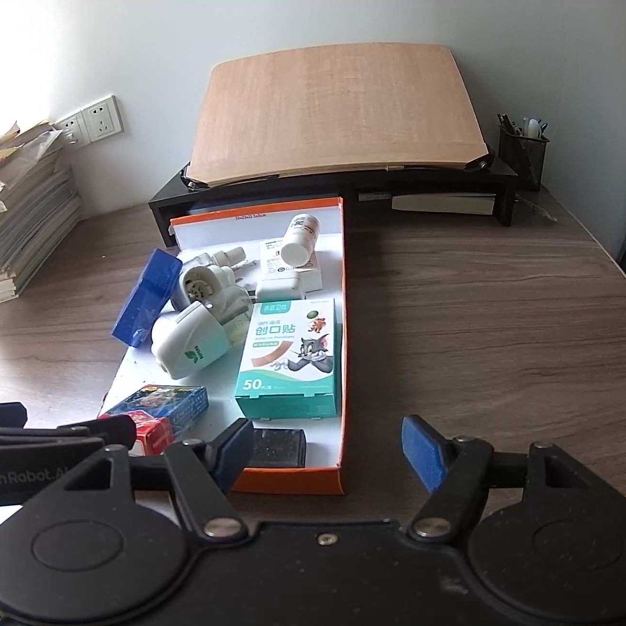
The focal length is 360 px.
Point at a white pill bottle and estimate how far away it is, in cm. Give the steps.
Pixel: (300, 240)
Edges: (285, 233), (315, 246)
Span in the image = √((315 − 285)² + (246 − 233)²) = 33 px
True span ≈ 3.2 cm
Distance from the camera = focal length × true span ÷ span in the image = 360 × 3.2 ÷ 33 = 34.9 cm
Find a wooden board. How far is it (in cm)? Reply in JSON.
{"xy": [343, 107], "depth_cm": 40.5}
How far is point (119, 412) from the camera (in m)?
0.218
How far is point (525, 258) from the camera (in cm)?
37.1
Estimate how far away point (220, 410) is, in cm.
26.7
